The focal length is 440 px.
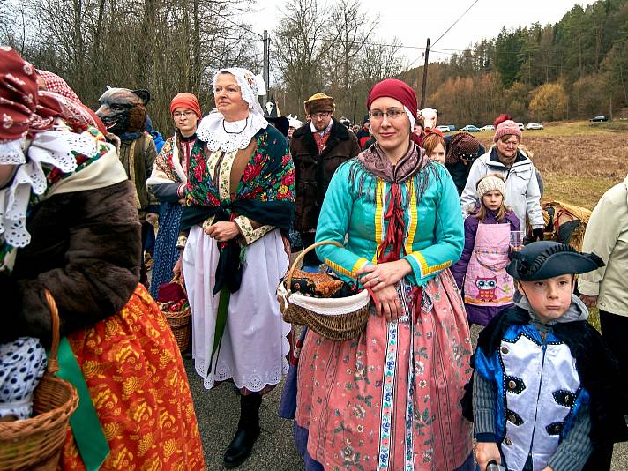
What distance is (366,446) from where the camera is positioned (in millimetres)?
1929

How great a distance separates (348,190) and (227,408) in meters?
1.88

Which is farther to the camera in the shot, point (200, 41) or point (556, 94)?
point (556, 94)

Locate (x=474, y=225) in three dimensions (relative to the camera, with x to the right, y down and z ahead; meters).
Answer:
(1.28, -0.08, 3.51)

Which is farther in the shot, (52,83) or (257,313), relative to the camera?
(257,313)

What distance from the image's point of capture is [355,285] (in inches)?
80.6

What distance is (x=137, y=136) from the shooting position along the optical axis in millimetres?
4429

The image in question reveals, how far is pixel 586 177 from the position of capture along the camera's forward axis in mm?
14454

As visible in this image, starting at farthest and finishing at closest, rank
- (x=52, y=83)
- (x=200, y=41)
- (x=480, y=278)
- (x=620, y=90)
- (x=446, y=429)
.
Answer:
(x=620, y=90)
(x=200, y=41)
(x=480, y=278)
(x=446, y=429)
(x=52, y=83)

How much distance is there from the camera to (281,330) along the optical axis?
2822 mm

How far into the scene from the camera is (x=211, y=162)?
264 centimetres

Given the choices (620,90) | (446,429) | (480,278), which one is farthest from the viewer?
(620,90)

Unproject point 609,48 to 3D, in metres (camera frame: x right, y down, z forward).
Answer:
(41.21, -26.10, 61.31)

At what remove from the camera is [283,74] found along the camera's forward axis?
26.6m

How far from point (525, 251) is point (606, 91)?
6655cm

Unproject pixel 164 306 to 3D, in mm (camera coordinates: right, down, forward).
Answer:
(-1036, 492, 3071)

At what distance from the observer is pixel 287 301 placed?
191 centimetres

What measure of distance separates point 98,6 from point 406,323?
47.2ft

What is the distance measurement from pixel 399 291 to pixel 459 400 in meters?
0.58

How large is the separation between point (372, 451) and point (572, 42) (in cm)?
7882

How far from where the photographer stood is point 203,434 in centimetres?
284

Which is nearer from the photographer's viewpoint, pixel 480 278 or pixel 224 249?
pixel 224 249

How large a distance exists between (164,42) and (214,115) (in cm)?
840
